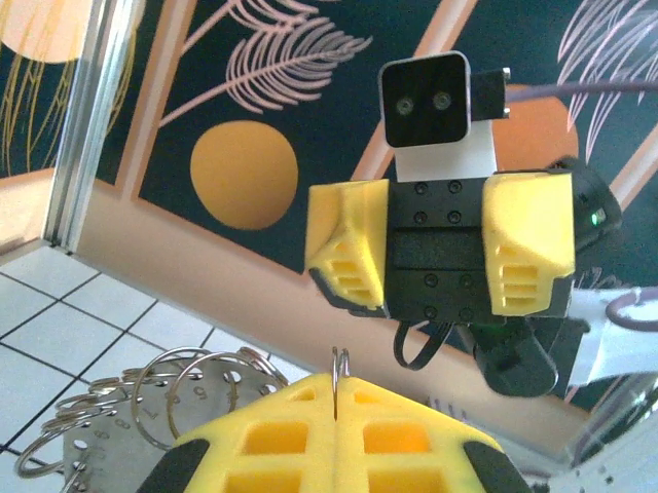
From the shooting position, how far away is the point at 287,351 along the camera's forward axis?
759 millimetres

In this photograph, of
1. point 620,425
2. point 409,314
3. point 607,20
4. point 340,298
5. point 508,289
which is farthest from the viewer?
point 620,425

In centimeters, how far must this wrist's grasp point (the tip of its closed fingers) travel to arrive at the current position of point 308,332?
66.1

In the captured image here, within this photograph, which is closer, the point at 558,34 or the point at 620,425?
the point at 558,34

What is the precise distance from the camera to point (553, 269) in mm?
124

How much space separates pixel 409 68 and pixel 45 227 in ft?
2.324

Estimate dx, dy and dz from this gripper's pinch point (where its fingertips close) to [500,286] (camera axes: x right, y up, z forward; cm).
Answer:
(5.8, 2.1, 4.5)

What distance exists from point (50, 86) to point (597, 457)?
2.613 feet

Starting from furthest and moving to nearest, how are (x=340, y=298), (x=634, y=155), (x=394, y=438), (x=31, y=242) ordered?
(x=31, y=242), (x=634, y=155), (x=340, y=298), (x=394, y=438)

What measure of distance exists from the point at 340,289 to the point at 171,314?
1.770 ft

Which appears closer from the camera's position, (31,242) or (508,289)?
(508,289)

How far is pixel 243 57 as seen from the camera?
1.936ft

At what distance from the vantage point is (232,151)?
643mm

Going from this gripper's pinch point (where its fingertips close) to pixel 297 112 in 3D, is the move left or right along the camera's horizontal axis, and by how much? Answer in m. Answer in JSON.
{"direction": "left", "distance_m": 0.046}

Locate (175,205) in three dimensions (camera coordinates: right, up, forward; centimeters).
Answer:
(-25.6, 7.2, 68.5)

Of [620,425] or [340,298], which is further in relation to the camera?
[620,425]

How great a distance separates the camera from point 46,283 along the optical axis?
57.3 centimetres

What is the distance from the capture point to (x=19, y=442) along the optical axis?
388 millimetres

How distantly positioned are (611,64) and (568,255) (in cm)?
58.1

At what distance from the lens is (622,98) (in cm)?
55.9

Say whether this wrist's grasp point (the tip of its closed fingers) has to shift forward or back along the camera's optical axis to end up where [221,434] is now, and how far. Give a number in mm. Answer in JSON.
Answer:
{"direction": "back", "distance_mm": 28}

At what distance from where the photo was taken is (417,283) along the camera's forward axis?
7.66 inches

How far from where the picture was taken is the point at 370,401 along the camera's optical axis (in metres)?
0.078

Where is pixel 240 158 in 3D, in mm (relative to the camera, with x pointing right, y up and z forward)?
(-138, 143, 646)

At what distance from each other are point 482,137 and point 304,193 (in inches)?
18.72

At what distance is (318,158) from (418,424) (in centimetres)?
58.9

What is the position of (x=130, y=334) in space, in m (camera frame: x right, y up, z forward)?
(-0.275, -0.119, 0.564)
